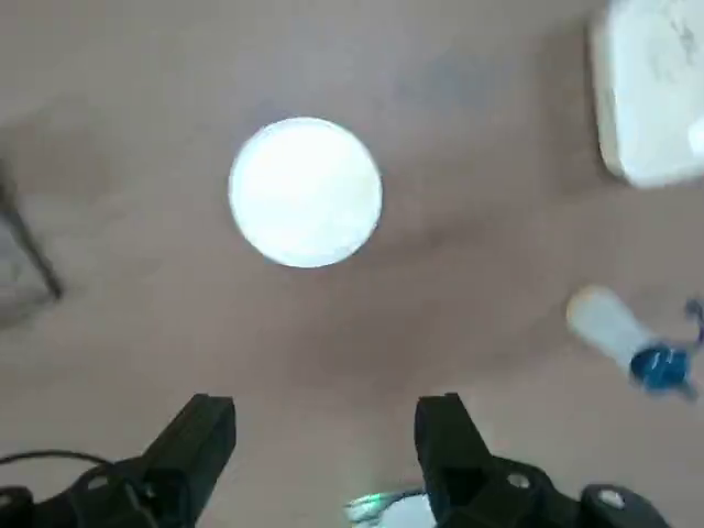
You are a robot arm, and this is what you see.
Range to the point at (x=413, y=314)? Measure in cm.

59.8 cm

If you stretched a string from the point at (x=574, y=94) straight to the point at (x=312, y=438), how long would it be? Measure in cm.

60.3 cm

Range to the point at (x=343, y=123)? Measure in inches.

20.1 in

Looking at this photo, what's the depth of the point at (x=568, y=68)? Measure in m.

0.492 m

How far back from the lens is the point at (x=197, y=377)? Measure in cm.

63.3 cm

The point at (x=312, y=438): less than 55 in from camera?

yes

